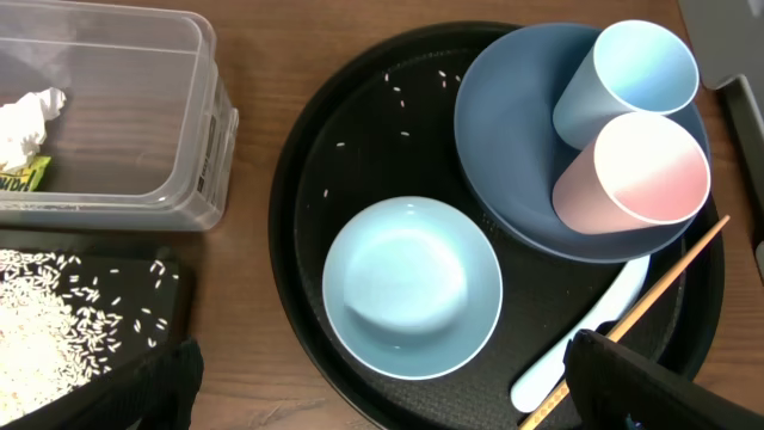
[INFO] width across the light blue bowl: 4.7 inches
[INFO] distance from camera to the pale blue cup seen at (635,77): 11.9 inches
